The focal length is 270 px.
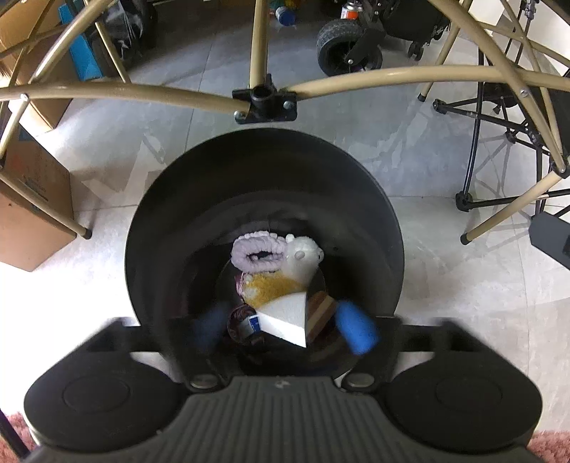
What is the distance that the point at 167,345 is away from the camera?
0.075 metres

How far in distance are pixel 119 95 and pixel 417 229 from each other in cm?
53.0

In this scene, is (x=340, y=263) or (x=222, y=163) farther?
(x=340, y=263)

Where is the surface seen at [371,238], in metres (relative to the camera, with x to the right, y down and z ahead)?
(0.084, 0.000, 0.246)

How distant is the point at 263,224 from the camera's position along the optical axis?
40.6cm

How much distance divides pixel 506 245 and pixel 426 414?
2.233ft

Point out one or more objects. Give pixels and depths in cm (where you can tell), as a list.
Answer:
- black trash bin [200,199]: 26.6 cm
- white wedge-shaped scrap [285,318]
- lavender fuzzy roll [257,254]: 42.4 cm

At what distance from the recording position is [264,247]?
1.319ft

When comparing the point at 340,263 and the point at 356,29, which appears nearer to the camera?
the point at 340,263

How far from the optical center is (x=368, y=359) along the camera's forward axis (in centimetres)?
6.9

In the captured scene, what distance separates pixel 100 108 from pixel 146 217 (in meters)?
0.709

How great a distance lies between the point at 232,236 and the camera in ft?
1.336

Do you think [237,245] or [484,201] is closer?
[237,245]

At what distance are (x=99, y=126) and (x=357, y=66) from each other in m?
0.728

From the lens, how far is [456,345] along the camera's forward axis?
0.239 feet

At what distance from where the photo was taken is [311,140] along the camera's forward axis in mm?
222

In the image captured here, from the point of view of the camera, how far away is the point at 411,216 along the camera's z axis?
50.3 centimetres

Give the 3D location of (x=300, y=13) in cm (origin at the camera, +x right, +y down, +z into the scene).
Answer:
(6.2, -88.2, 76.8)
